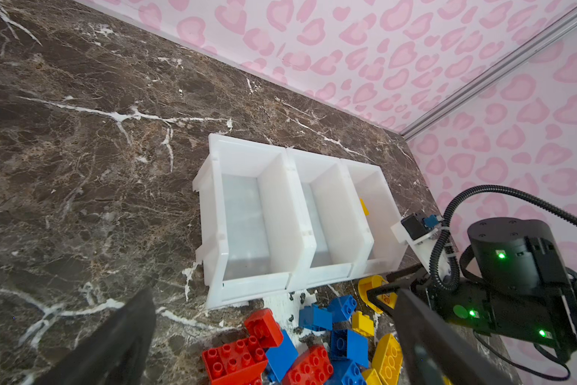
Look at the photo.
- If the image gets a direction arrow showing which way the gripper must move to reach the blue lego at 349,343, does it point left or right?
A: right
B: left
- A
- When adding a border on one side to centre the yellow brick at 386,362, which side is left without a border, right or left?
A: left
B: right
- A
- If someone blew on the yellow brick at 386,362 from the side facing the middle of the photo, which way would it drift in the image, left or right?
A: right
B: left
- A
